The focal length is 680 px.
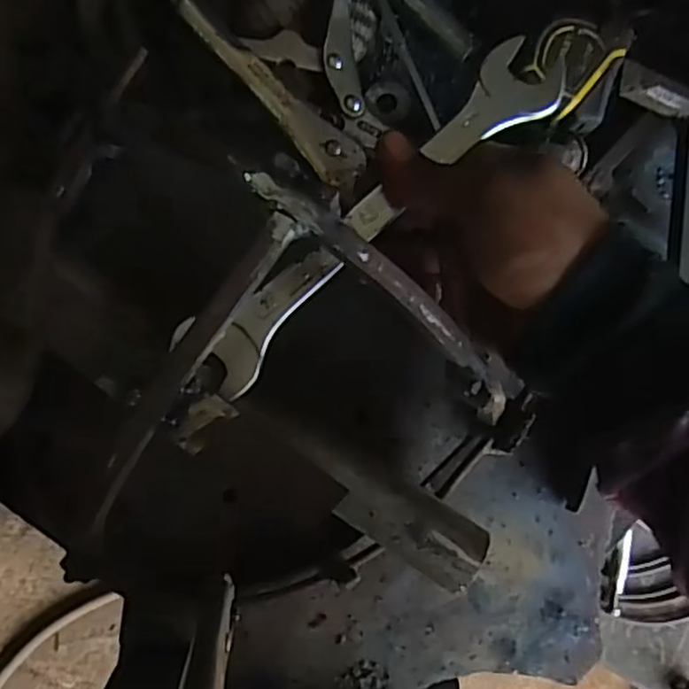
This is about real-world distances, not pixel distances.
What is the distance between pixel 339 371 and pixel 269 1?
0.654 feet

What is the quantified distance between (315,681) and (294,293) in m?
0.20

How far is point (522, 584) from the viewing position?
0.35 m

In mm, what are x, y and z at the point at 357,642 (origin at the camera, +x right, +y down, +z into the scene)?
(6, 149, 338)

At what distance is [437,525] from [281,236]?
0.14 m

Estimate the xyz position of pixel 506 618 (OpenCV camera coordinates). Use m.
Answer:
(0.083, 0.140, 0.345)

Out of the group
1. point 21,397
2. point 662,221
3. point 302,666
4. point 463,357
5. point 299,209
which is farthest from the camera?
point 662,221

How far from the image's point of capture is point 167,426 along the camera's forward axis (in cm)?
25.3

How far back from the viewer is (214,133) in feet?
1.15

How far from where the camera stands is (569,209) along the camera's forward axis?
24.5 centimetres

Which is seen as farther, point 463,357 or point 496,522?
point 496,522

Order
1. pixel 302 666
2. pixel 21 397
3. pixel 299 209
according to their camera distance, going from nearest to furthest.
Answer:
pixel 299 209 → pixel 21 397 → pixel 302 666

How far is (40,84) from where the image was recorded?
334mm

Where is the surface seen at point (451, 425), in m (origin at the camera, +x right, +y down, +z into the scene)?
(0.056, 0.043, 0.357)

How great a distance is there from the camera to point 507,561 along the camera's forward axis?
0.35m

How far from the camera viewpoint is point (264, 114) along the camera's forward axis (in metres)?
0.34

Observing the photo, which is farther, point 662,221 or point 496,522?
point 662,221

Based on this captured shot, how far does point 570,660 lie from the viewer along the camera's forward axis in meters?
0.34

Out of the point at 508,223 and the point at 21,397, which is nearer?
the point at 508,223

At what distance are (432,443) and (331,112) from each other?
0.18 metres

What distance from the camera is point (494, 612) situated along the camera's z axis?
0.34 metres

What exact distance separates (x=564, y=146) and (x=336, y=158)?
0.13m
